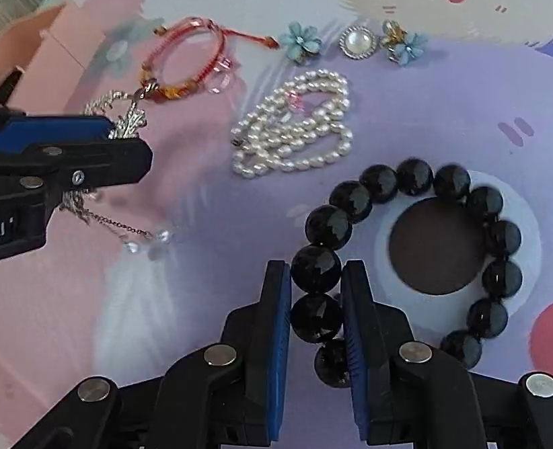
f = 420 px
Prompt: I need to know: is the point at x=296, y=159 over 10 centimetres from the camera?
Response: yes

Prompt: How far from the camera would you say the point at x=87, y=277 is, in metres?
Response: ~0.217 metres

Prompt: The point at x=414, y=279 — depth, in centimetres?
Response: ~15.5 centimetres

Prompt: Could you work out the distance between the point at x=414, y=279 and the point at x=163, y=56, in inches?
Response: ~8.6 inches

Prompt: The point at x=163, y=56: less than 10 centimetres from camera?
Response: no

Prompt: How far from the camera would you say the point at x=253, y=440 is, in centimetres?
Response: ~7.4 centimetres

